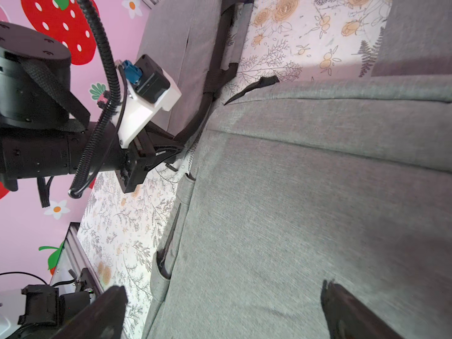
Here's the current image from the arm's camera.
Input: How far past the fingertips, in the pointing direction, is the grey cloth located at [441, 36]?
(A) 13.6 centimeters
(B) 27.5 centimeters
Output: A
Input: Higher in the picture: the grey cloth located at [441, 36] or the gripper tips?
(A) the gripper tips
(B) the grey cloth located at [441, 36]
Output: B
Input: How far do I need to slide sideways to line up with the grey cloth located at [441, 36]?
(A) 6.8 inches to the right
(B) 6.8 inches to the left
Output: A
